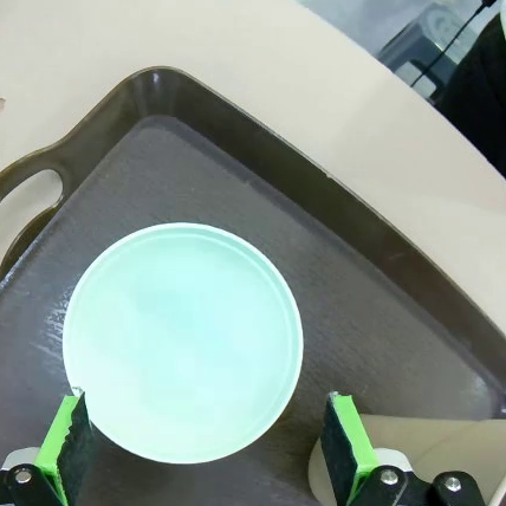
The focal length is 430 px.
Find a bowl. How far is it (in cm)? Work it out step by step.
Pixel: (185, 342)
Opposite edges: (63, 343), (302, 343)
Size in the image = 302 - 63 = 239 px
True size ~ 11.3 cm
Depth = focal length * true size / size in the image = 430 * 11.3 / 239 = 20.3 cm
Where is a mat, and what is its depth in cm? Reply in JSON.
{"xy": [384, 309], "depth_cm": 26.4}
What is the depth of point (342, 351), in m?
0.256
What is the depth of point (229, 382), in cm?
21.0
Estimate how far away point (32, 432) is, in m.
0.226
